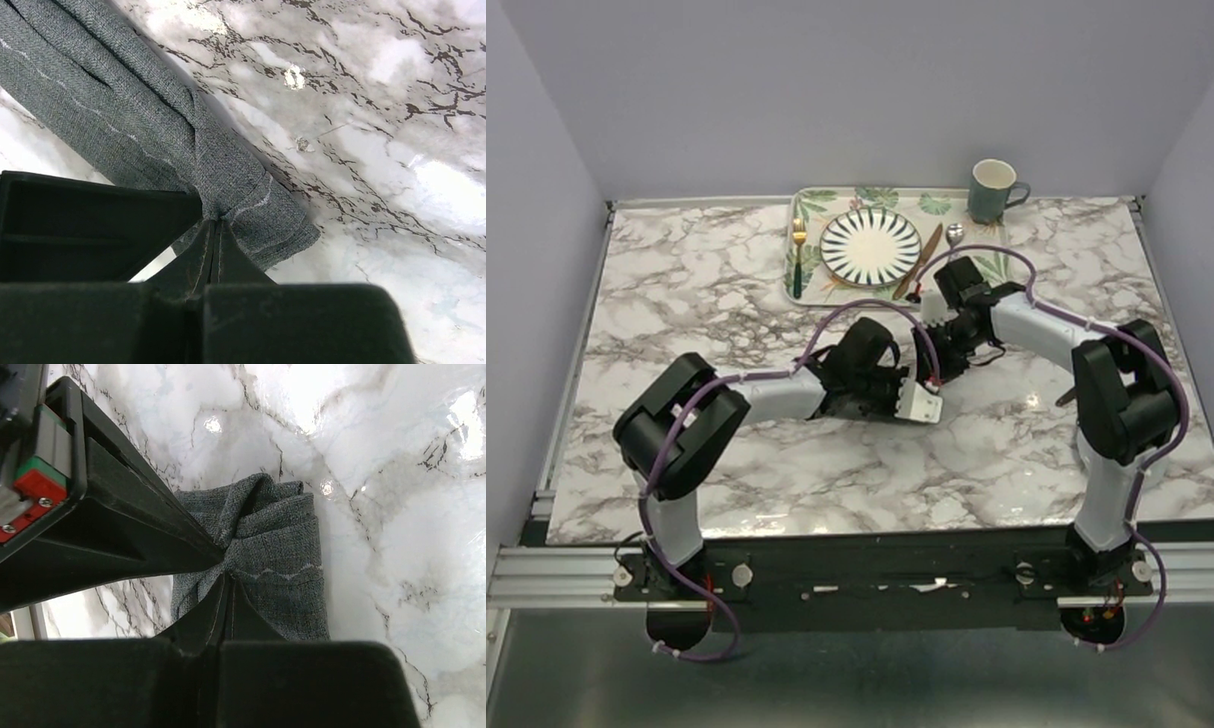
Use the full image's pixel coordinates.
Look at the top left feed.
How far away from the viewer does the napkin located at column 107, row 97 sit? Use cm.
15.7 cm, roughly.

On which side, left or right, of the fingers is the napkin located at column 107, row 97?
Easy: left.

